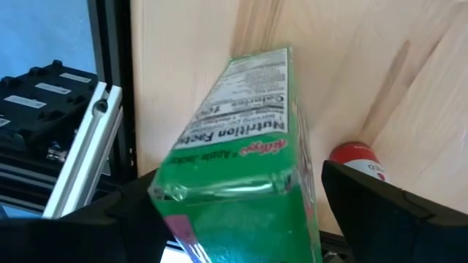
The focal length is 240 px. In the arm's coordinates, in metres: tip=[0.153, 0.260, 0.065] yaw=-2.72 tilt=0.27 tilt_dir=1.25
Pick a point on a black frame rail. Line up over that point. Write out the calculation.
Black frame rail: pixel (125, 51)
Where the gripper would land: (266, 99)
Gap right in the image ≈ -0.107 m
Gap up in the image ≈ 0.030 m
Image right, in the arm's axes = (cos(yaw), sin(yaw)) = (cos(-2.72), sin(-2.72)) = (-0.912, -0.409)
Image up, in the arm's axes = (-sin(yaw), cos(yaw)) = (0.409, -0.912)
Move = gap right × image right + gap up × image up = -0.107 × (-0.912, -0.409) + 0.030 × (0.409, -0.912) = (0.110, 0.016) m
Target = tip + move = (0.153, 0.260) + (0.110, 0.016) = (0.263, 0.276) m
Distance to move = √(0.110² + 0.016²) = 0.111 m
Lined up before moving (within 0.02 m)? 0.111 ≥ 0.02, so no
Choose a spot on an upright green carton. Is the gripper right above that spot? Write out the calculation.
Upright green carton: pixel (241, 146)
Where the gripper would land: (266, 99)
Gap right in the image ≈ -0.003 m
Gap up in the image ≈ 0.035 m (measured parallel to the ground, though from here the point appears below the landing spot)
Image right, in the arm's axes = (cos(yaw), sin(yaw)) = (cos(-2.72), sin(-2.72)) = (-0.912, -0.409)
Image up, in the arm's axes = (-sin(yaw), cos(yaw)) = (0.409, -0.912)
Move = gap right × image right + gap up × image up = -0.003 × (-0.912, -0.409) + 0.035 × (0.409, -0.912) = (0.017, -0.031) m
Target = tip + move = (0.153, 0.260) + (0.017, -0.031) = (0.170, 0.229) m
Distance to move = √(0.017² + (-0.031)²) = 0.035 m
Lined up (within 0.02 m)? 0.035 ≥ 0.02, so no
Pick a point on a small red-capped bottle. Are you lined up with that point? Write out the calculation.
Small red-capped bottle: pixel (357, 158)
Where the gripper would land: (266, 99)
Gap right in the image ≈ 0.066 m
Gap up in the image ≈ -0.029 m
Image right, in the arm's axes = (cos(yaw), sin(yaw)) = (cos(-2.72), sin(-2.72)) = (-0.912, -0.409)
Image up, in the arm's axes = (-sin(yaw), cos(yaw)) = (0.409, -0.912)
Move = gap right × image right + gap up × image up = 0.066 × (-0.912, -0.409) + (-0.029) × (0.409, -0.912) = (-0.072, -0.001) m
Target = tip + move = (0.153, 0.260) + (-0.072, -0.001) = (0.081, 0.259) m
Distance to move = √((-0.072)² + (-0.001)²) = 0.072 m
Lined up (within 0.02 m)? 0.072 ≥ 0.02, so no
